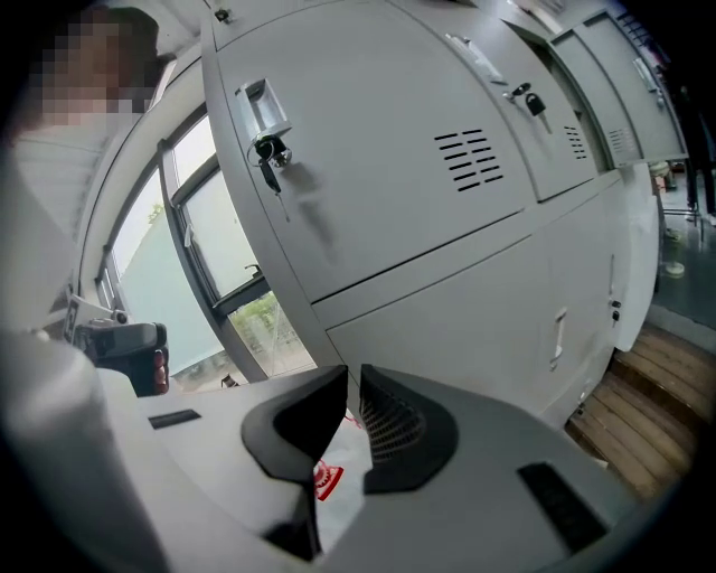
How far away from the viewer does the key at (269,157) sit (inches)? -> Around 4 in.
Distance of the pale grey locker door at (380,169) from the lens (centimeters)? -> Around 14 cm.
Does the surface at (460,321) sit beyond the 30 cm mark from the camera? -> No.
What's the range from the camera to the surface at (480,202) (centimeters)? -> Around 14 cm.
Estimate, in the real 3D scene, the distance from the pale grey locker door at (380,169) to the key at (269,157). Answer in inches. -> Around 4 in.
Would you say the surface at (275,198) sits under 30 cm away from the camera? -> Yes.
